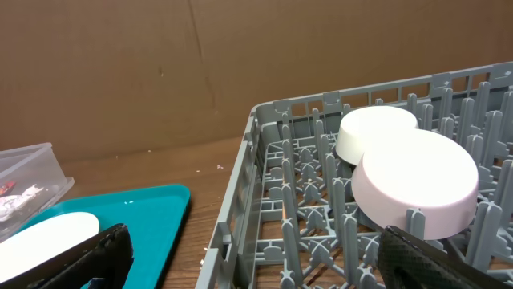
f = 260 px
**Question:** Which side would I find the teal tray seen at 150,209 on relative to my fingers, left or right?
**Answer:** left

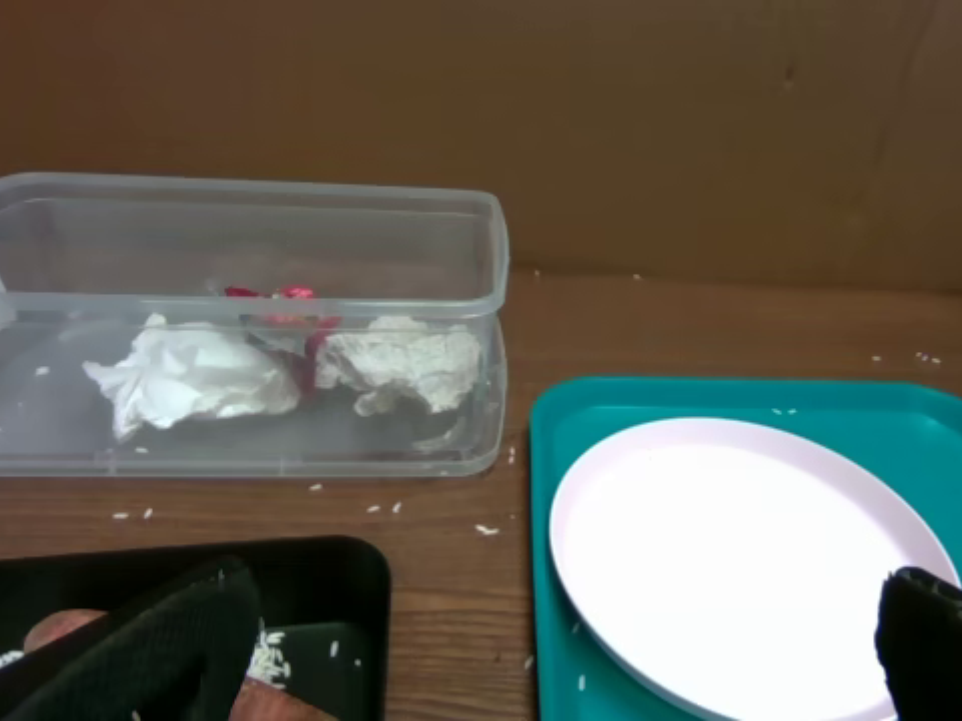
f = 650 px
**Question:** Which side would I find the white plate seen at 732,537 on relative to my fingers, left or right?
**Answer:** right

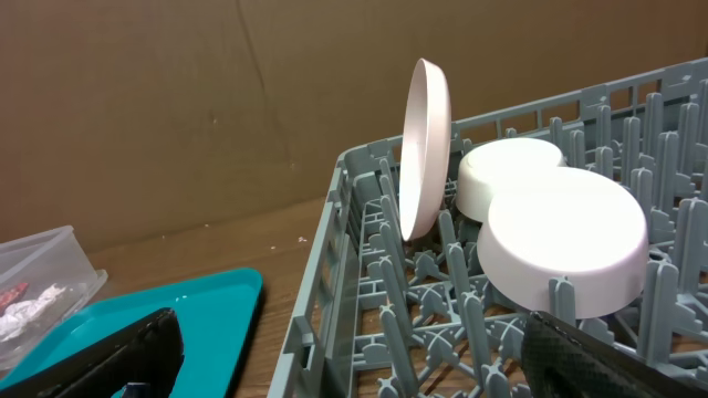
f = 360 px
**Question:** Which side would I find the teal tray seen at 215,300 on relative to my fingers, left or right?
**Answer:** left

